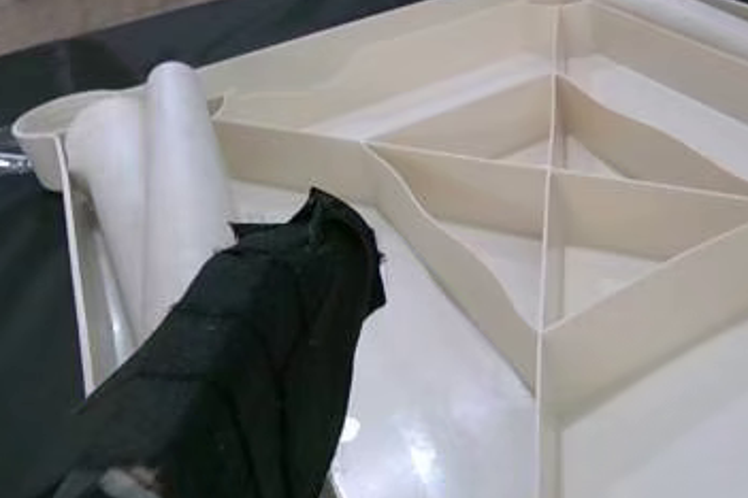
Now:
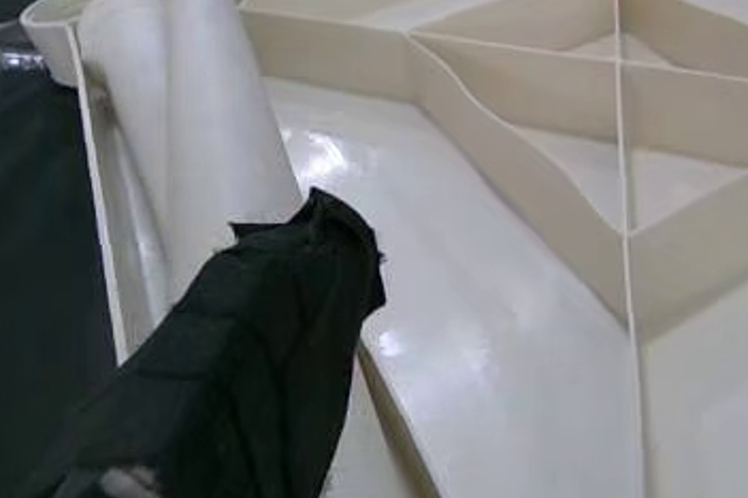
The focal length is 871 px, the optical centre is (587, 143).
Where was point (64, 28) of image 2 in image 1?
[53, 139]
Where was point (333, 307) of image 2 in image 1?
on the gripper
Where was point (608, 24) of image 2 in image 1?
[544, 130]
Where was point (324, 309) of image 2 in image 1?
on the gripper
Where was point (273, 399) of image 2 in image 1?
on the gripper
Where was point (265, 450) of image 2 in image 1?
on the gripper
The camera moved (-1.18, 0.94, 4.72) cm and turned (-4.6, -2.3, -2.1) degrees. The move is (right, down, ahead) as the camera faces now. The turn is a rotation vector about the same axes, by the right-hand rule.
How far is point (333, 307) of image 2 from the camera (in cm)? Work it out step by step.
In image 1: it moves with the camera, so can't triangulate
Depth ≈ 9.1 cm
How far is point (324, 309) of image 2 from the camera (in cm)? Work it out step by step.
In image 1: it moves with the camera, so can't triangulate
Depth ≈ 8.8 cm
